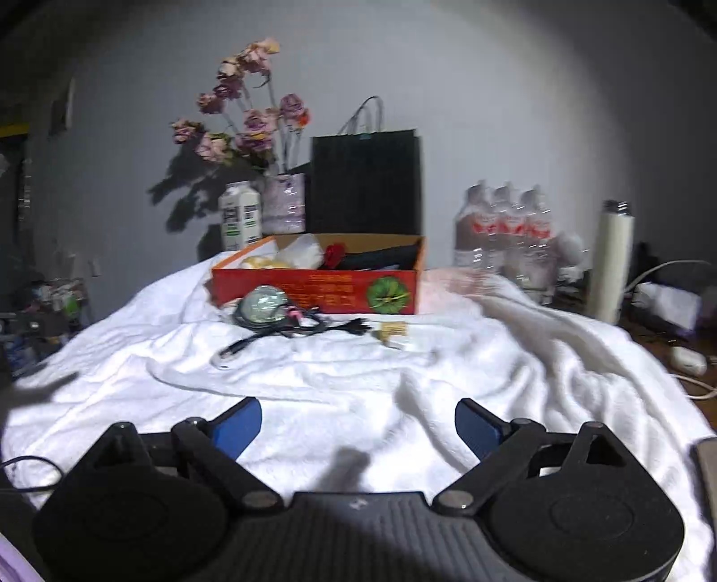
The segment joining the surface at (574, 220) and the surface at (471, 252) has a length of 27.3 cm.
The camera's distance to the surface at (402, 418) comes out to 26.5 cm.
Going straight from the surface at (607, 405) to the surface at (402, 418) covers 18.0 cm.
